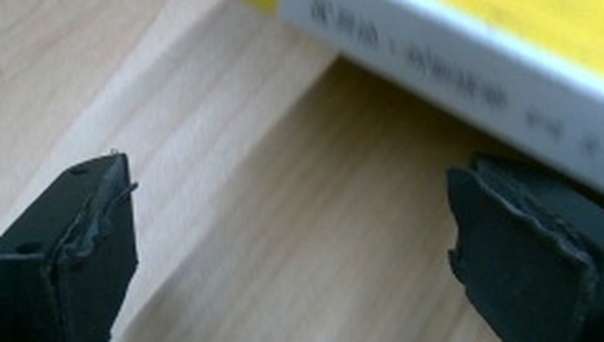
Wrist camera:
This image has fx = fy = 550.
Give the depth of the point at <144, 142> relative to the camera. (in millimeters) That's 128 millimeters.
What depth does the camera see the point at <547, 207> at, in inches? 3.2 inches, roughly.
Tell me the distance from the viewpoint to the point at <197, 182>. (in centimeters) 12.3 centimeters, roughly.
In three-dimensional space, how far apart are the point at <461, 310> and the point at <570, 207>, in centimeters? Around 4.0 centimeters, point to point.
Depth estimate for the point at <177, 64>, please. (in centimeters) Roughly 14.2 centimeters.
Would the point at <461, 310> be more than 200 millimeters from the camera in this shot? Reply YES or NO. NO
